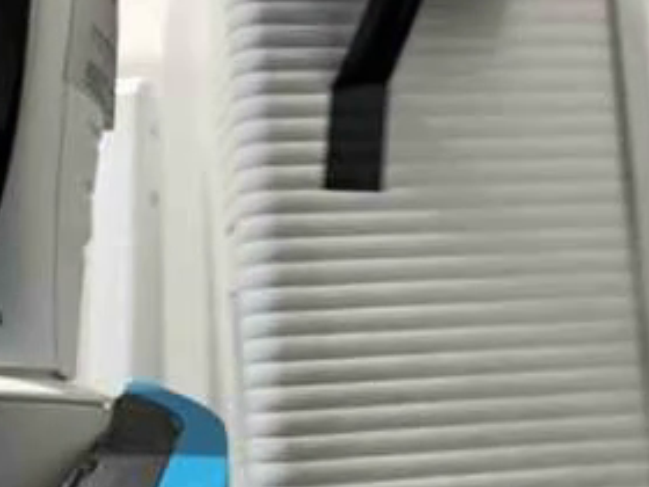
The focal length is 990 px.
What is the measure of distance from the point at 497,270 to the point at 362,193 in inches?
2.16

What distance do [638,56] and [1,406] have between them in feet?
1.047

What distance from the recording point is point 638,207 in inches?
14.45

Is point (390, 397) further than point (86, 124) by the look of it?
Yes

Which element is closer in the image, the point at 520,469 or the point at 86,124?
the point at 86,124

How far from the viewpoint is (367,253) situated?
0.342 meters

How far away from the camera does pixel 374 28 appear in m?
0.335

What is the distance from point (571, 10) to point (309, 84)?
10.6cm

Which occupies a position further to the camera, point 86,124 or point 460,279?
point 460,279

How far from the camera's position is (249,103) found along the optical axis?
0.346 metres

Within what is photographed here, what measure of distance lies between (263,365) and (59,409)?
0.215 meters

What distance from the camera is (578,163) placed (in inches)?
14.43

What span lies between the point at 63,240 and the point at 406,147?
0.783 ft

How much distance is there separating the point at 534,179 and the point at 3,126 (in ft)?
0.873

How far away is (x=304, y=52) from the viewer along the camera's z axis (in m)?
0.352

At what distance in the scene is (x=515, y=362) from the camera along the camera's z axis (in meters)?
0.344

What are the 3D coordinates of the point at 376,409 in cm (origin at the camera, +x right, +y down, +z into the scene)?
(1.8, 5.6, 33.0)

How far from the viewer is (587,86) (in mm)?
374

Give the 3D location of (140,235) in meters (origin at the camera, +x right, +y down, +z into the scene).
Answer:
(-0.077, -0.003, 0.415)

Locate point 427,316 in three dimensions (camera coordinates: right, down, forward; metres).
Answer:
(0.036, 0.025, 0.341)

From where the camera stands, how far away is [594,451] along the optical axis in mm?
342
